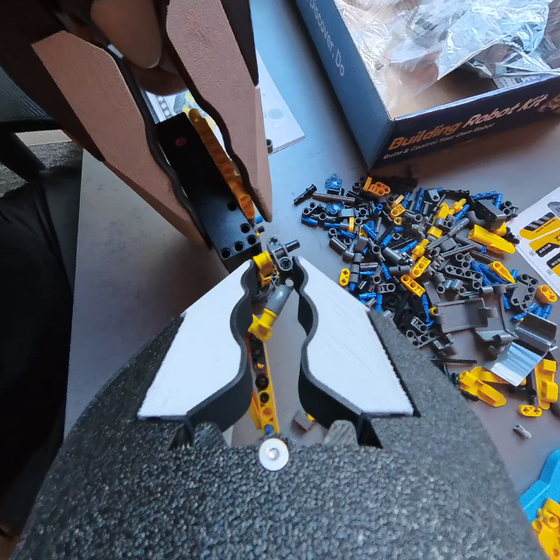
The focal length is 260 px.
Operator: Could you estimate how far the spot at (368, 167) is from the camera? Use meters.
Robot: Depth: 0.26 meters.
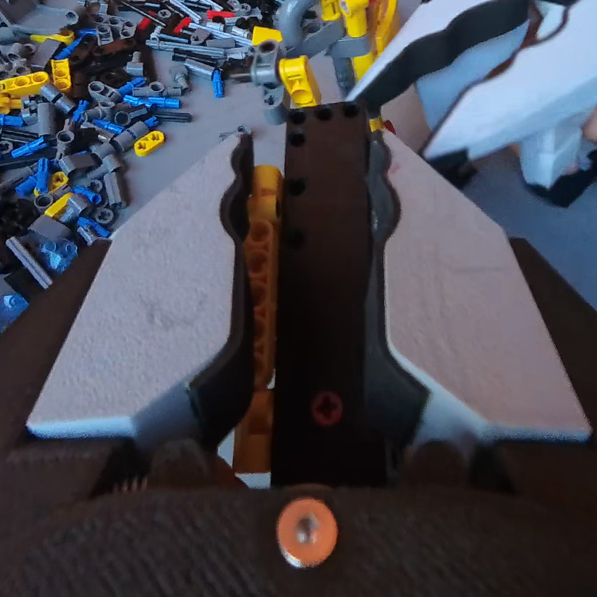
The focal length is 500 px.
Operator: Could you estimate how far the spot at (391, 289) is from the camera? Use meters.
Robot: Depth: 0.08 meters.
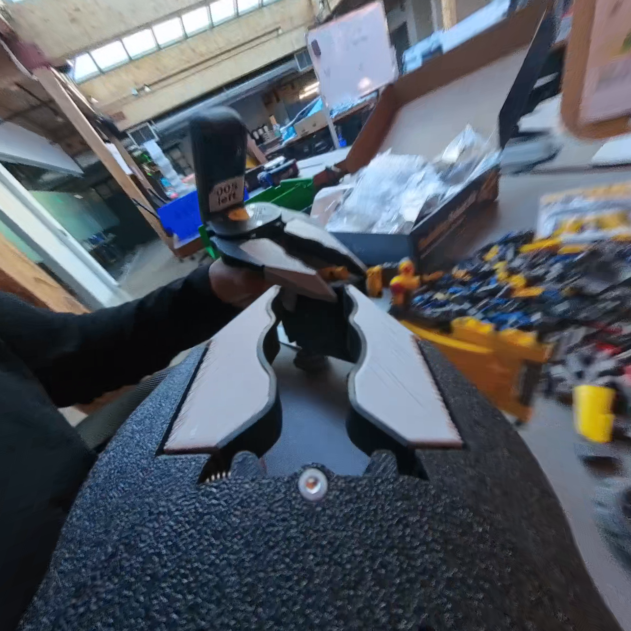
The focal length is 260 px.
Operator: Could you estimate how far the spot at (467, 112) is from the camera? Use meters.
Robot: Depth: 0.47 meters.
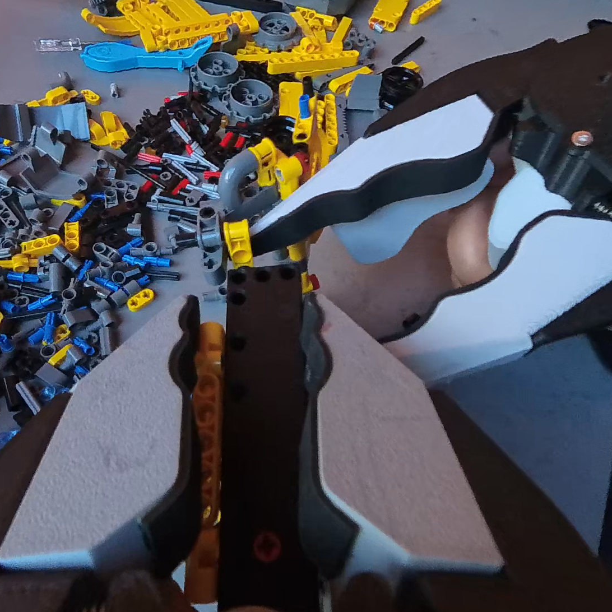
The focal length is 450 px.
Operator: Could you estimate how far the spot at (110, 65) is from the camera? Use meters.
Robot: Depth: 0.33 meters.
